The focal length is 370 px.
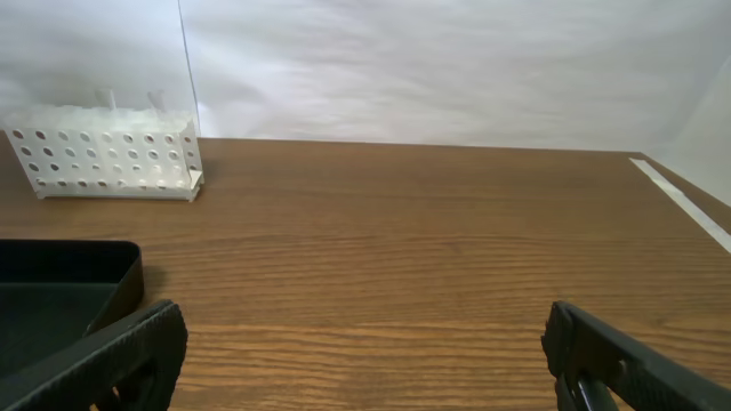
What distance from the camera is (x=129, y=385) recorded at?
0.254ft

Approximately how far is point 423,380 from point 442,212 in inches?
9.09

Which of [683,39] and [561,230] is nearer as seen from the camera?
[561,230]

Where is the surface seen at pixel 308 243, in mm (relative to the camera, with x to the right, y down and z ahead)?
(-60, 36, 391)

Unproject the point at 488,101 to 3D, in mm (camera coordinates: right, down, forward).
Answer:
(201, -178, 610)

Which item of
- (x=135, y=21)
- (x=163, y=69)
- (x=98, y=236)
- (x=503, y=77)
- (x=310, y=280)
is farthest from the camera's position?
(x=503, y=77)

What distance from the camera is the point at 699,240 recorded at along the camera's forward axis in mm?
449

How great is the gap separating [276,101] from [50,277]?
1.235ft

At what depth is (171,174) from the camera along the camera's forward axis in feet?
1.407

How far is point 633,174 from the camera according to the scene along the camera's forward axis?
595 mm

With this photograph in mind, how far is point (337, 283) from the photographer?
346 millimetres

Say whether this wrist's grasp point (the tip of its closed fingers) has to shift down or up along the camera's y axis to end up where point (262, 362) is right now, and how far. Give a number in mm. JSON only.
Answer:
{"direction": "down", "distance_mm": 84}

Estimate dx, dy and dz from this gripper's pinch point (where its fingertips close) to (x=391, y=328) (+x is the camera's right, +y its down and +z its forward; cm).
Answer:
(2.0, 6.9, 20.9)

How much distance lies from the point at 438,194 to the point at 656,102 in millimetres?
452

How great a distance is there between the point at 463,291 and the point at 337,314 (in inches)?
4.73

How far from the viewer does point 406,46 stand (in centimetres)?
55.5

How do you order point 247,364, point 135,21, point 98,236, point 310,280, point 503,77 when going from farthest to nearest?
point 503,77, point 135,21, point 98,236, point 310,280, point 247,364

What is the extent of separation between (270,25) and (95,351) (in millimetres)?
547

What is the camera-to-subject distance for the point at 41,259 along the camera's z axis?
1.017ft

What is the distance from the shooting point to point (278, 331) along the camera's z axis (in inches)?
11.66

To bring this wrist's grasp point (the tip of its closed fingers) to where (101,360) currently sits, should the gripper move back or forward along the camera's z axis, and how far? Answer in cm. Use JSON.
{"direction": "back", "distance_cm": 2.8}

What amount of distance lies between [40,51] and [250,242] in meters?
0.446

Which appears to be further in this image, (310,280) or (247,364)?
(310,280)

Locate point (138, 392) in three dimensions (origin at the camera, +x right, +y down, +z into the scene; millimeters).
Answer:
(-49, 39, 79)

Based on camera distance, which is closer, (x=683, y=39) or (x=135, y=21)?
(x=135, y=21)

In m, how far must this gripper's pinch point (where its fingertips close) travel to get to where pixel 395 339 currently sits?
0.215

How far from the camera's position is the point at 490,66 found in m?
0.579
